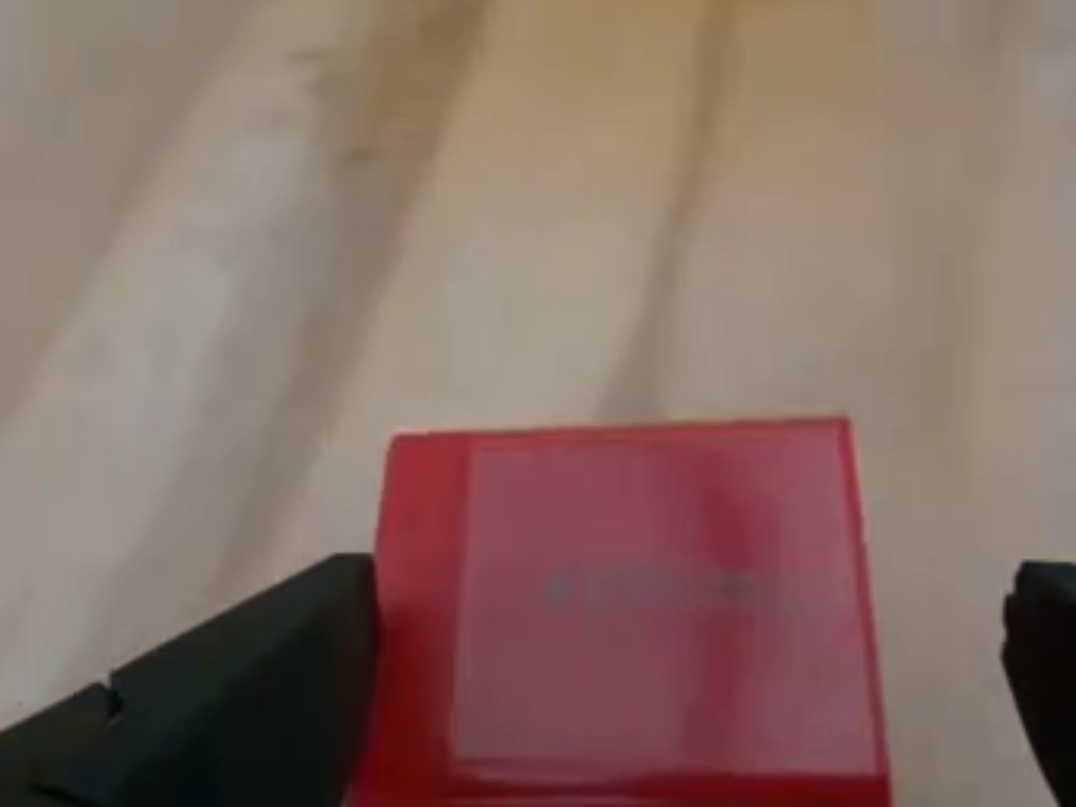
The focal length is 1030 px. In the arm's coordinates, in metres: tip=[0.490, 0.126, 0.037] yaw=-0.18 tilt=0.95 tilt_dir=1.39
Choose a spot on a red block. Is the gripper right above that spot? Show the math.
Red block: at (630, 621)
Going straight down, the gripper lands at: (686, 593)
Offset right in the picture ≈ -0.006 m
Offset up in the picture ≈ -0.005 m
Picture right, in the arm's axes = (cos(yaw), sin(yaw)) = (cos(-0.18), sin(-0.18)) = (0.984, -0.179)
Picture up, in the arm's axes = (-sin(yaw), cos(yaw)) = (0.179, 0.984)
Move = offset right × picture right + offset up × picture up = -0.006 × (0.984, -0.179) + (-0.005) × (0.179, 0.984) = (-0.007, -0.004) m
Goal = tip + move = (0.490, 0.126) + (-0.007, -0.004) = (0.483, 0.122) m
Distance to move = √((-0.007)² + (-0.004)²) = 0.008 m
Lined up (within 0.02 m)? 0.008 < 0.02, so yes
